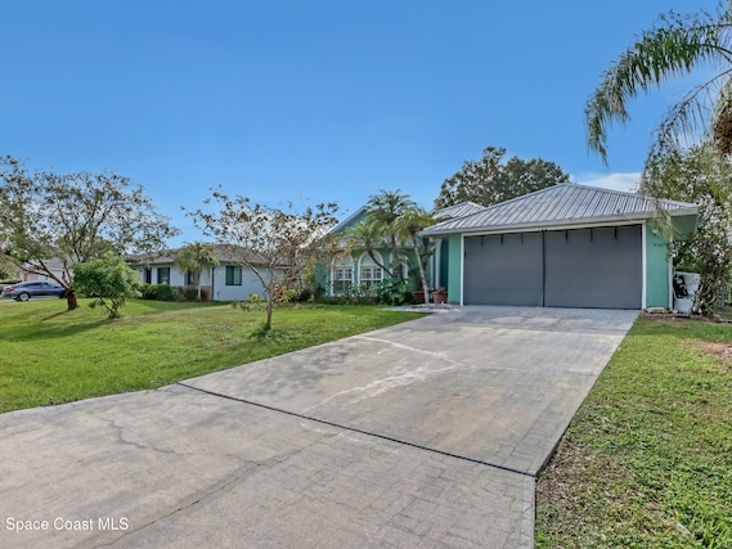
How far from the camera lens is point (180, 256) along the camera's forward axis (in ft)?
83.9

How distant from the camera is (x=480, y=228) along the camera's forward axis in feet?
48.1

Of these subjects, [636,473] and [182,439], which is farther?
[182,439]

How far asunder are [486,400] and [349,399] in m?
1.73

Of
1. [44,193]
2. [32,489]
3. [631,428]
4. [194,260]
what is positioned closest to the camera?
[32,489]

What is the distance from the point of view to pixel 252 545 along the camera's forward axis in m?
2.43

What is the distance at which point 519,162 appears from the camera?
36.2m

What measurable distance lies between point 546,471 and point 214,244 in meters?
9.56

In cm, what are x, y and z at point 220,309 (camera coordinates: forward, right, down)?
(1684, -603, 144)

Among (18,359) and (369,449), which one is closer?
(369,449)

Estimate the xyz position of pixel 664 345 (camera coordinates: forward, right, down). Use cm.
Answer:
(750, 551, 130)

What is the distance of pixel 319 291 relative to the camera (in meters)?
20.9

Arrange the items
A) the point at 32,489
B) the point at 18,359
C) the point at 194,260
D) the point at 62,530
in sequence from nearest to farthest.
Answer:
1. the point at 62,530
2. the point at 32,489
3. the point at 18,359
4. the point at 194,260

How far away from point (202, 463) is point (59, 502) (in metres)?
0.99

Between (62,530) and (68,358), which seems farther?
(68,358)

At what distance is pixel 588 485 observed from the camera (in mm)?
3130

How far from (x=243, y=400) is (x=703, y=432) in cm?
509

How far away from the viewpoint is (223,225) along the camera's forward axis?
10104mm

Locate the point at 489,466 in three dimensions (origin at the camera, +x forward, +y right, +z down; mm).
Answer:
(3424, 1043, 1615)

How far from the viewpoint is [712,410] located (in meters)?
4.40

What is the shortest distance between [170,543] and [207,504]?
0.42m

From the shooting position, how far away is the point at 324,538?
8.18 ft

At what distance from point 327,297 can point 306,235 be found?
34.6 feet
